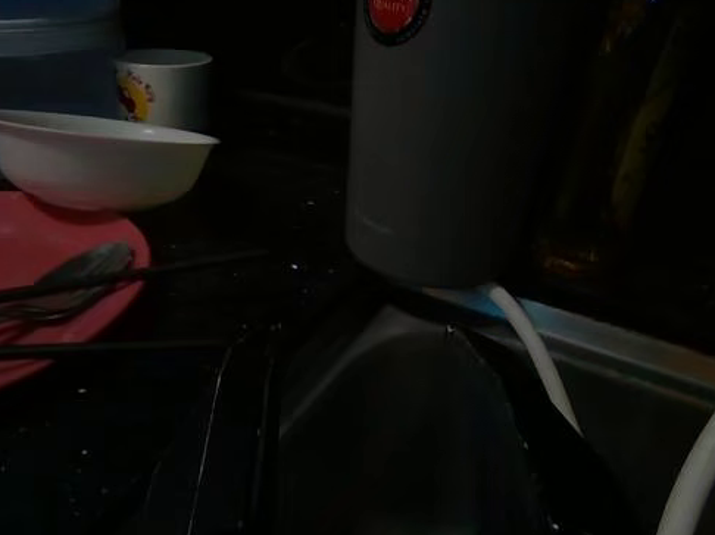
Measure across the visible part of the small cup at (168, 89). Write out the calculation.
Physical span ≈ 7.5 cm
Opposite edges: (116, 85), (207, 92)
Span in the image = √((207 - 116)² + (92 - 85)²) = 91 px
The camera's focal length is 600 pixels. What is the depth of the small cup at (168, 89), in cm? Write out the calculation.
Distance from the camera = focal length × physical span / span in the image = 600 × 7.5 / 91 = 49.5 cm
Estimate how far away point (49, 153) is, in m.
0.344
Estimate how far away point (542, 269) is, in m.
0.376
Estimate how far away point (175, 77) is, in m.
0.484
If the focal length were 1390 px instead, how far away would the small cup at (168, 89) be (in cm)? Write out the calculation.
Distance from the camera = focal length × physical span / span in the image = 1390 × 7.5 / 91 = 114.6 cm
